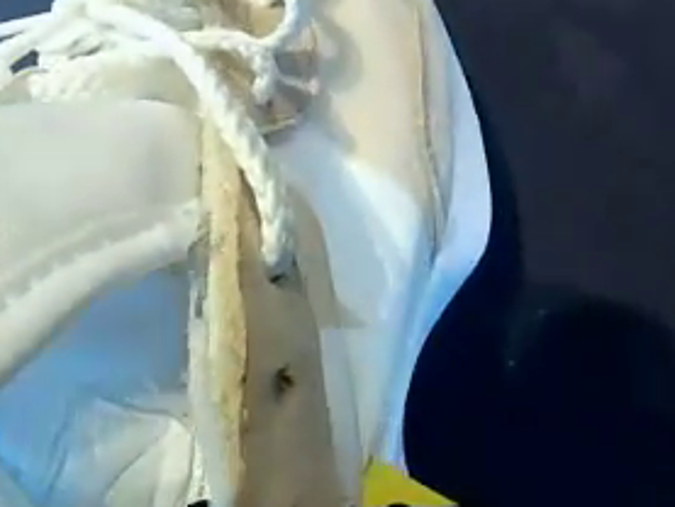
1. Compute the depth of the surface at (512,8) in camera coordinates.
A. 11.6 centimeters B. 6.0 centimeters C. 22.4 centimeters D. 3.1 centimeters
C. 22.4 centimeters
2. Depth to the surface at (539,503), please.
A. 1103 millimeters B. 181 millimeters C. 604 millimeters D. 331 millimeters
B. 181 millimeters
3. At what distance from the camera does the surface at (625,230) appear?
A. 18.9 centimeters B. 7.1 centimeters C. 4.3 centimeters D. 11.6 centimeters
A. 18.9 centimeters
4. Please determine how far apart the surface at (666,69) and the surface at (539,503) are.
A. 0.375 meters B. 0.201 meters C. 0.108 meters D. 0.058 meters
B. 0.201 meters
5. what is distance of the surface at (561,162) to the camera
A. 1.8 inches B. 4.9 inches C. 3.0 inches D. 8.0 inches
D. 8.0 inches
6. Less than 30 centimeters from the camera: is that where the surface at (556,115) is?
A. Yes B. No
A. Yes
